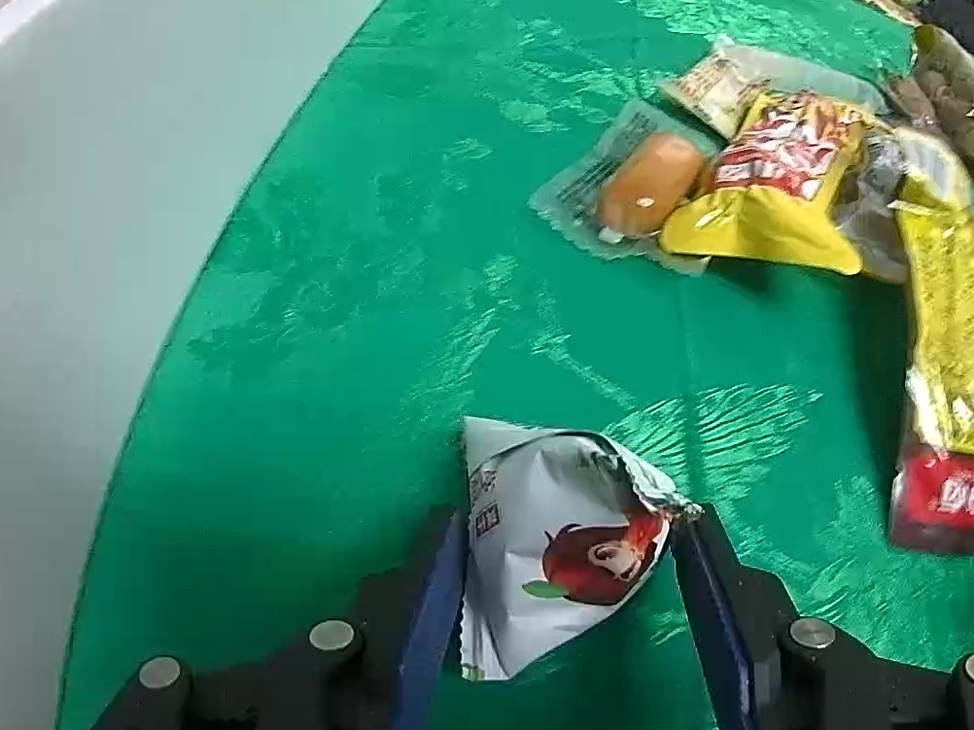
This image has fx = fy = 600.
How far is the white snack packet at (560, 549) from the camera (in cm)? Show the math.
Actual size ≈ 3.6 cm
Endpoints: (471, 548), (661, 551)
Size in the image = √((661 - 471)² + (551 - 548)²) = 190 px
Depth = focal length × actual size / size in the image = 600 × 3.6 / 190 = 11.4 cm
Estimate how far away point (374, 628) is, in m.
0.077
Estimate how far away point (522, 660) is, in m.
0.108
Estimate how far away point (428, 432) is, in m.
0.146
